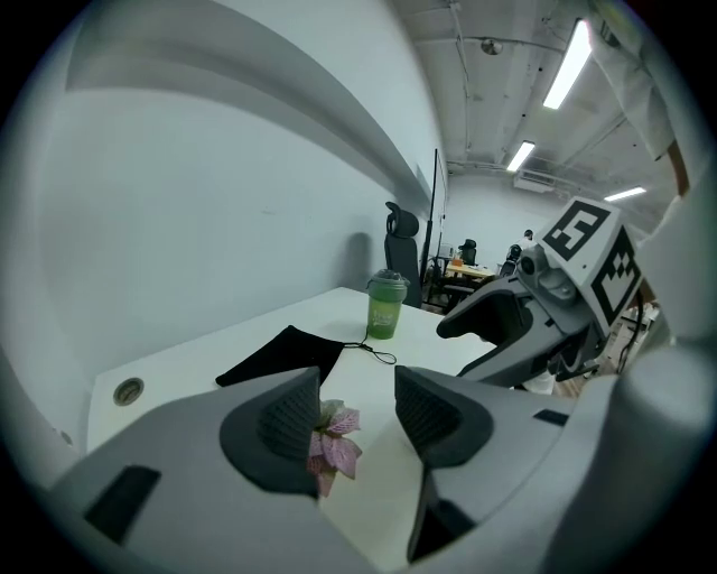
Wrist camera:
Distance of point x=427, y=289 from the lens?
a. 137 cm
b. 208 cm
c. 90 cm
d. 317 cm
d.

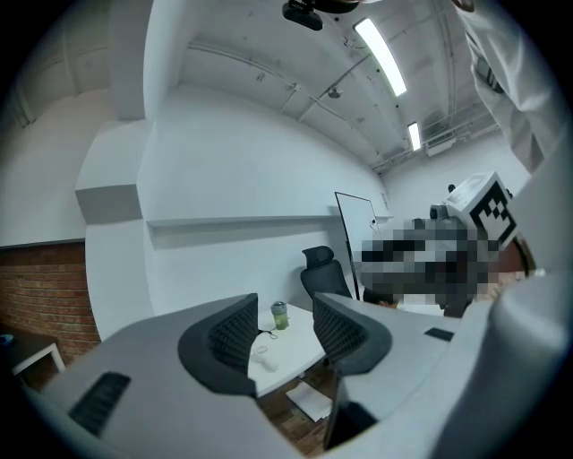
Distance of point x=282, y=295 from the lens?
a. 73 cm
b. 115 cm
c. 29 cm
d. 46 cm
b.

